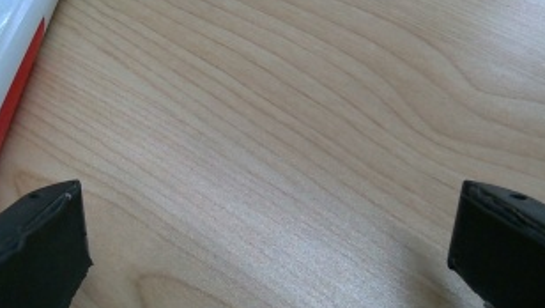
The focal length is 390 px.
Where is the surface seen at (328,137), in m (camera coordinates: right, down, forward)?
(0.018, -0.005, 0.132)

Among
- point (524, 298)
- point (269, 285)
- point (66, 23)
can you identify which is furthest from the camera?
point (66, 23)

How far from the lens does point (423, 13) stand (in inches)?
6.43

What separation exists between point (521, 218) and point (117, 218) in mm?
101

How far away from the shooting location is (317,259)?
11.0 centimetres

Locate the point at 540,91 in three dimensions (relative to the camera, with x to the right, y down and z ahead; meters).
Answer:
(0.092, -0.021, 0.143)

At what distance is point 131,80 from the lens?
143mm

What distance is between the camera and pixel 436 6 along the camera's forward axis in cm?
16.5

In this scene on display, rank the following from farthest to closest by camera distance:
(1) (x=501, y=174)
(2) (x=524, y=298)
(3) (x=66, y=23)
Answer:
(3) (x=66, y=23) → (1) (x=501, y=174) → (2) (x=524, y=298)

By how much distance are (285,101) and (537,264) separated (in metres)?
0.089

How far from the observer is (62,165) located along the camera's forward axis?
0.404 ft

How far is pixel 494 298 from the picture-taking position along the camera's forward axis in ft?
0.253

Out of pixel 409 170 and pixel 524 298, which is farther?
pixel 409 170

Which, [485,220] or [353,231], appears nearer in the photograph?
[485,220]

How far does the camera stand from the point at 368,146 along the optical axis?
130 mm

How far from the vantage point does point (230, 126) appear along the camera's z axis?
13.3 centimetres

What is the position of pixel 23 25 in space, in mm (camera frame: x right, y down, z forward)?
(-89, -46, 131)

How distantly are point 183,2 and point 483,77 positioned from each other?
121 millimetres

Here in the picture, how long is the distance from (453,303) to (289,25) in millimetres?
114

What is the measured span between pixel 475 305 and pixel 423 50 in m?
0.092

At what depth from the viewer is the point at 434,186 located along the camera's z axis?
12.3cm

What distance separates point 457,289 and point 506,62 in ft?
0.291

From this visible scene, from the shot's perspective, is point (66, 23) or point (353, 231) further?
point (66, 23)
